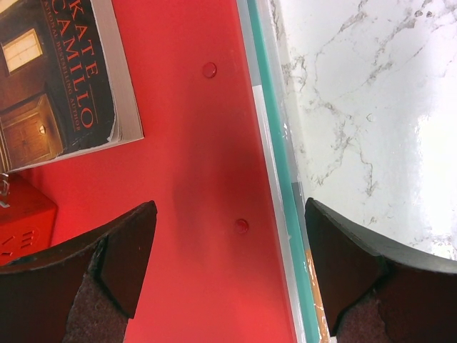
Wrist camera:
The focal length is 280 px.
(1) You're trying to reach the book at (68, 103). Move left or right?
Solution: left
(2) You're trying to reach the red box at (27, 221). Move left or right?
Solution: left
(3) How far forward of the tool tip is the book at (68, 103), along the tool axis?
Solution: 6.6 cm
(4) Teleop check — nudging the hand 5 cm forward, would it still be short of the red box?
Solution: no
